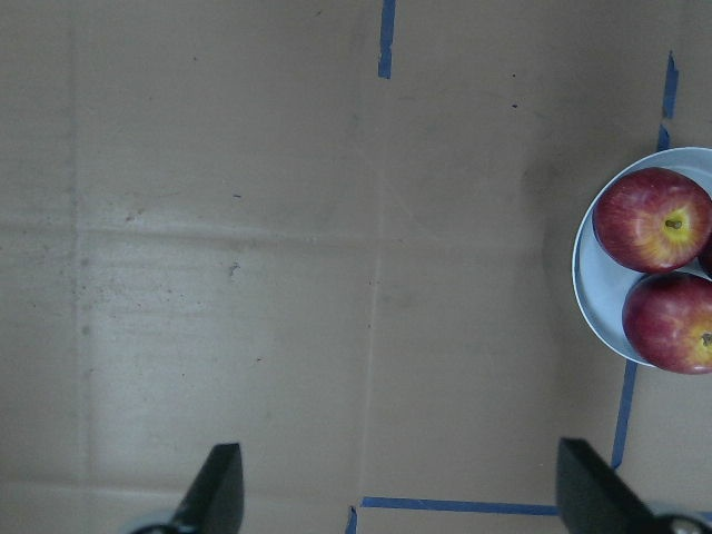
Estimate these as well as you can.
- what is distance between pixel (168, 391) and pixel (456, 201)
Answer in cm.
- about 29.9 centimeters
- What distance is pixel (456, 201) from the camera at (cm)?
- about 43.3 centimeters
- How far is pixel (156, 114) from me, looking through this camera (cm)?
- about 41.7 centimeters
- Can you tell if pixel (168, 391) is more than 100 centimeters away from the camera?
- no
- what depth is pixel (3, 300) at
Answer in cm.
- about 43.6 centimeters
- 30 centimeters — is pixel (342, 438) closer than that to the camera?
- no
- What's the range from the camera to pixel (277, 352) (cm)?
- about 44.8 centimeters
